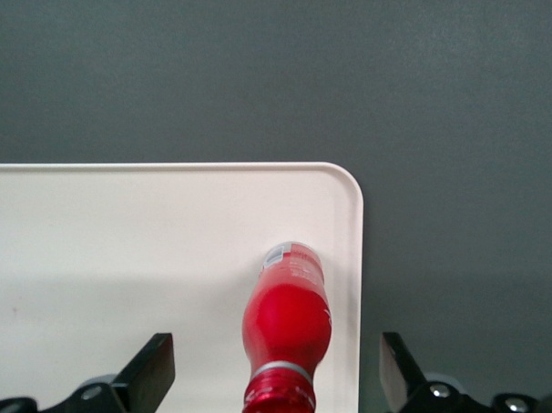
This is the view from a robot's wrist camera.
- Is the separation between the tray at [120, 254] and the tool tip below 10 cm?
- No
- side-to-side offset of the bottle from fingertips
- 0.5 cm right
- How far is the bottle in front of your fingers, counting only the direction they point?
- 2.2 cm
